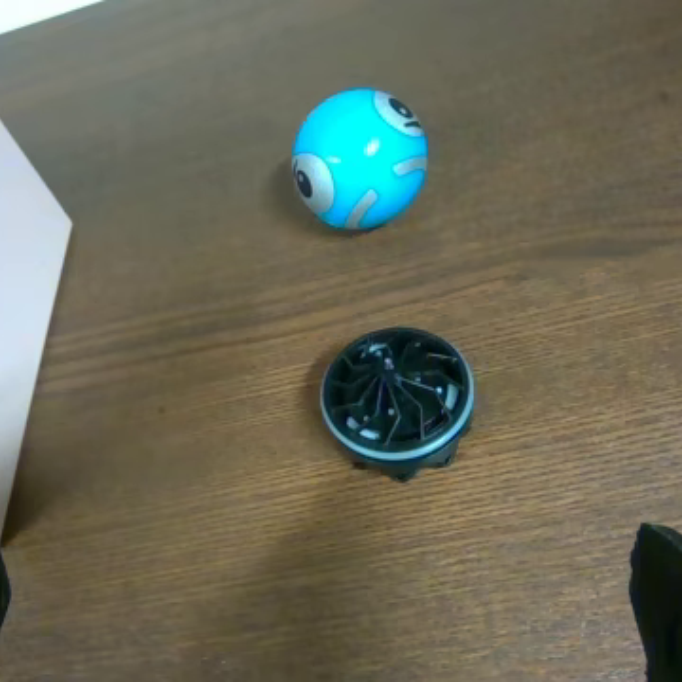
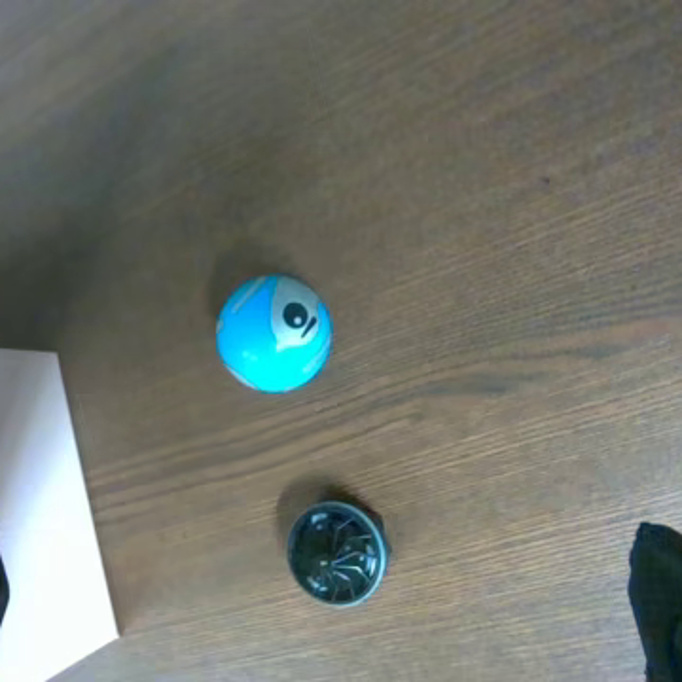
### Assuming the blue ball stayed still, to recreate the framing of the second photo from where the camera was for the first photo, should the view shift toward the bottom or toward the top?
toward the top

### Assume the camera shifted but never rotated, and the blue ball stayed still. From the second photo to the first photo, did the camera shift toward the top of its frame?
no

